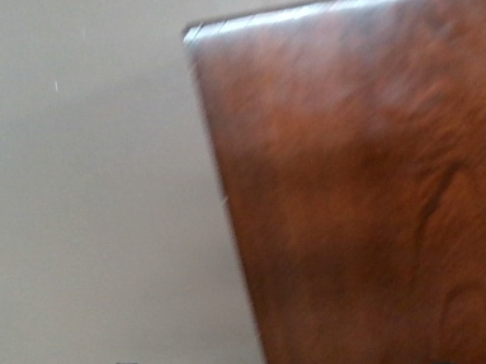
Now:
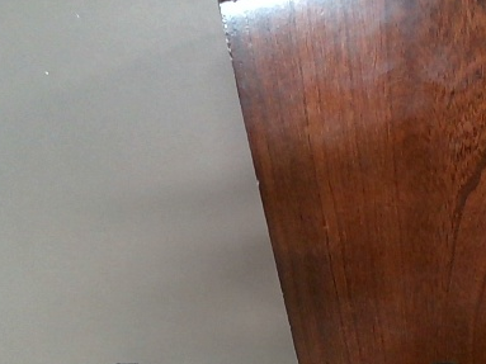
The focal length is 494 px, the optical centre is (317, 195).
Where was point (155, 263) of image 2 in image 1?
[156, 264]
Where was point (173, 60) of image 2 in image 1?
[171, 73]
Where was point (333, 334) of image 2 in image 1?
[299, 344]
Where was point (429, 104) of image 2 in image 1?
[388, 128]
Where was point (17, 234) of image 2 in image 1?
[30, 233]
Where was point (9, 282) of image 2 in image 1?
[23, 278]
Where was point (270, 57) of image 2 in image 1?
[234, 83]
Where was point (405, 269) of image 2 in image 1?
[368, 285]
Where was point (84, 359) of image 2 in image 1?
[91, 352]
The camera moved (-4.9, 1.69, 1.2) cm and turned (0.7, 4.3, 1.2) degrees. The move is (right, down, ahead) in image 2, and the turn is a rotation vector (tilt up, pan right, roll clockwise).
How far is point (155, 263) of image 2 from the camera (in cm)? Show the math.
Match in image 1: (156, 264)
Lens distortion: small
Without the rotation = (156, 264) rotated by (-0.7, -4.3, -1.2) degrees = (115, 276)
Disparity in x = 115 − 155 = -40 px
Pixels from centre = 115 − 317 = -202 px
Depth = (focal length × move right − pixels from centre × move ahead) ÷ disparity = (494 × (-4.9) − (-202) × 1.2) ÷ (-40) = (-2420.6 − (-242.4)) ÷ (-40) = -2178.2 ÷ (-40) = 54.5 cm
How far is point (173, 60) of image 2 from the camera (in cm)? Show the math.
Match in image 1: (171, 73)
Lens distortion: small
Without the rotation = (171, 73) rotated by (-0.7, -4.3, -1.2) degrees = (128, 80)
Disparity in x = 128 − 173 = -45 px
Pixels from centre = 128 − 317 = -189 px
Depth = (focal length × move right − pixels from centre × move ahead) ÷ disparity = (494 × (-4.9) − (-189) × 1.2) ÷ (-45) = (-2420.6 − (-226.8)) ÷ (-45) = -2193.8 ÷ (-45) = 48.8 cm
